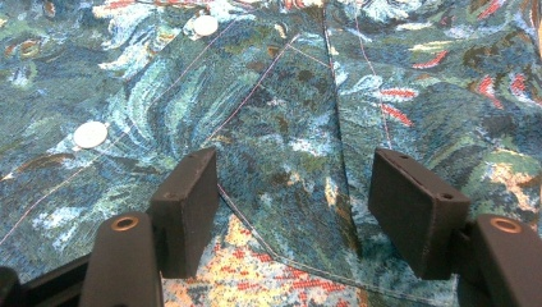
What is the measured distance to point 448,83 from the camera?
0.224 meters

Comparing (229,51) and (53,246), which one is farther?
(229,51)

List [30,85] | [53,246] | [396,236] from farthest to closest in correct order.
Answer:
[30,85] > [53,246] > [396,236]

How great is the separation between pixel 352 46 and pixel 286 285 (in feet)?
0.722

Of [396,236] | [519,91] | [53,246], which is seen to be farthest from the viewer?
[519,91]

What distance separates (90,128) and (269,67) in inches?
6.28

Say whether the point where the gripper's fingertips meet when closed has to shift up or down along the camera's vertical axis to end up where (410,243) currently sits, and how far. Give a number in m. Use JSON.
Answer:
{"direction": "down", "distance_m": 0.020}

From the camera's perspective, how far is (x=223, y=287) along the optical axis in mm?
163

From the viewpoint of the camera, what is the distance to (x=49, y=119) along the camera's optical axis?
0.230 meters

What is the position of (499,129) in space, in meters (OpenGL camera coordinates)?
(0.152, 0.016, -0.183)

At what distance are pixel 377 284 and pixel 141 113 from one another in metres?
0.216

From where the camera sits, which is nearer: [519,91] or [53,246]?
[53,246]

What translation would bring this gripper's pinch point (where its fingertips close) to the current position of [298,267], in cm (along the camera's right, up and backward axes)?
(0.8, -6.3, -5.6)

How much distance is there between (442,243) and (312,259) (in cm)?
10.8

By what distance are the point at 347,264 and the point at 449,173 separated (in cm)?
8.7

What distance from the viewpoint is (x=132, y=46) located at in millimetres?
269

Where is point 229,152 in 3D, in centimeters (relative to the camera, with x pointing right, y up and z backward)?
(-3.1, 0.0, -21.2)

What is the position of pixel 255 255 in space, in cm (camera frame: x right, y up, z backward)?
(-1.0, -6.4, -17.3)

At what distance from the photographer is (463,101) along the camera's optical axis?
206 mm

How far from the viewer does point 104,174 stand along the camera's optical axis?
0.201 m

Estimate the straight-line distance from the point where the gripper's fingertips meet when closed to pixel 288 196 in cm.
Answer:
8.5

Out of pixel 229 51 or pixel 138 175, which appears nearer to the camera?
pixel 138 175

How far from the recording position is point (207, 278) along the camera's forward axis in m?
0.165

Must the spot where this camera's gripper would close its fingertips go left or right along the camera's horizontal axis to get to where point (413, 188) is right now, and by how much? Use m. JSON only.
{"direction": "right", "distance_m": 0.033}

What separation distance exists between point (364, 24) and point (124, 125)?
251 mm

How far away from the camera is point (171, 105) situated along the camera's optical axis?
0.774 feet

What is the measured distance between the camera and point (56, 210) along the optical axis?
0.606 ft
